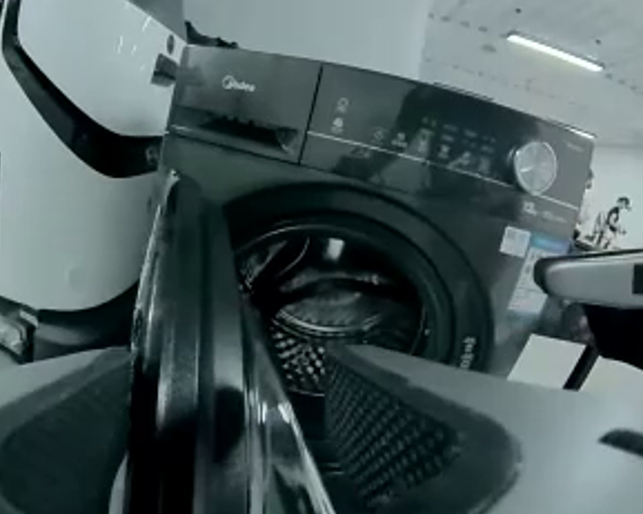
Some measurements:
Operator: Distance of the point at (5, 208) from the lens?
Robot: Approximately 50.4 centimetres.
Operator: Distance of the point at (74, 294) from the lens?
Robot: Approximately 63.7 centimetres.
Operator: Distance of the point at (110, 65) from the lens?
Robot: Approximately 50.8 centimetres.
